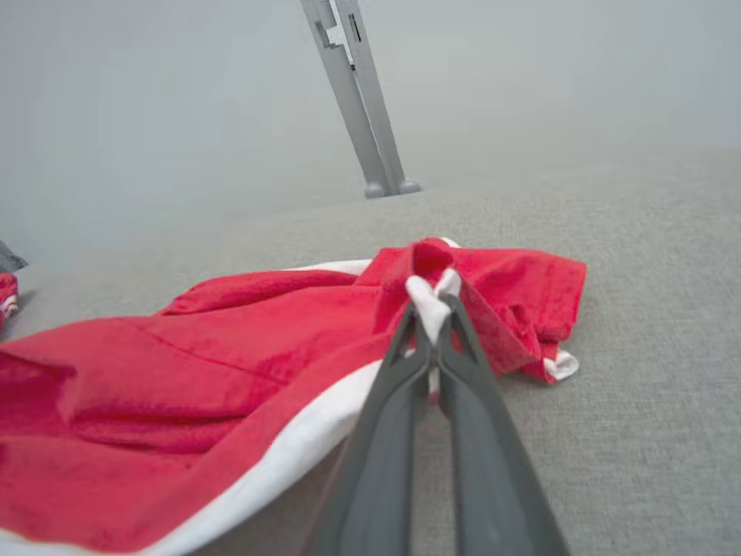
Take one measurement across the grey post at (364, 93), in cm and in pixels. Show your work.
Actual size ≈ 7.6 cm
Edges: (337, 102), (380, 88)
Apparent size = √((380 − 337)² + (102 − 88)²) = 45 px
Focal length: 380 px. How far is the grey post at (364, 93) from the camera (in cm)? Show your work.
Depth = focal length × actual size / apparent size = 380 × 7.6 / 45 = 64.2 cm
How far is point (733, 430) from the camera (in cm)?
16.2
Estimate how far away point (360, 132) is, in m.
0.653
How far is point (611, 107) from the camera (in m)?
0.578
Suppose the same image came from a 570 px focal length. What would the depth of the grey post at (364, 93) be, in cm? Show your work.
Depth = focal length × actual size / apparent size = 570 × 7.6 / 45 = 96.3 cm
